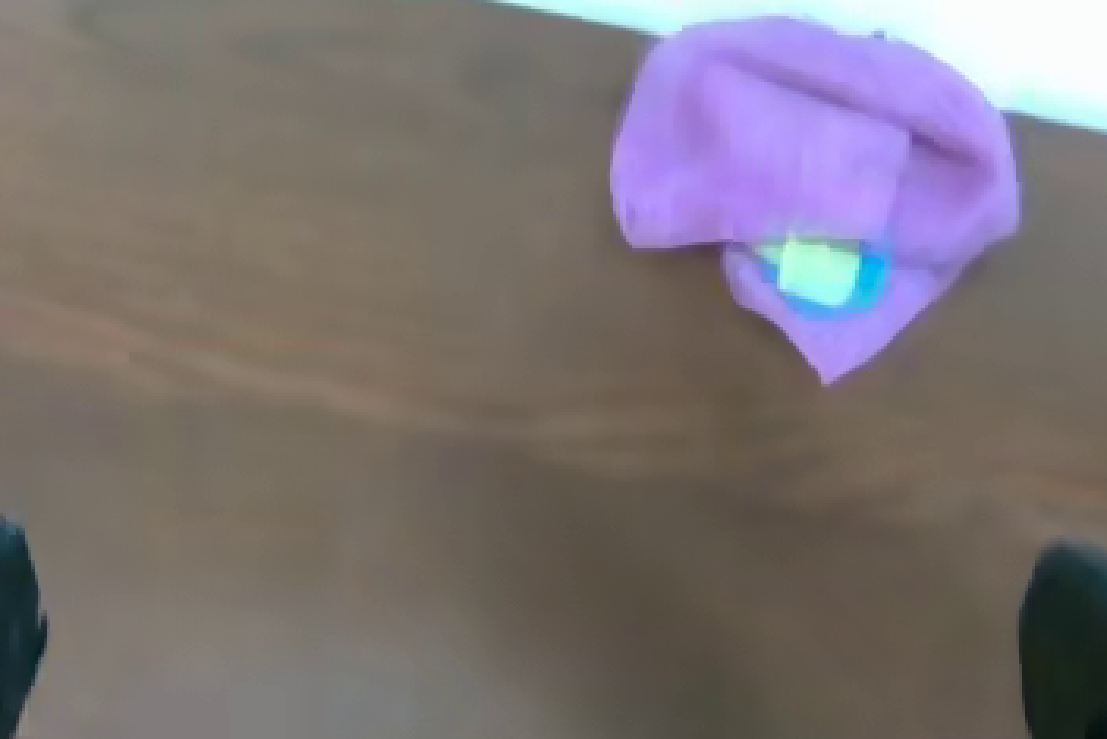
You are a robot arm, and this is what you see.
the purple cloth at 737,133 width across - 213 mm
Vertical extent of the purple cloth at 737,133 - 91 mm
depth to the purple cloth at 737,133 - 542 mm
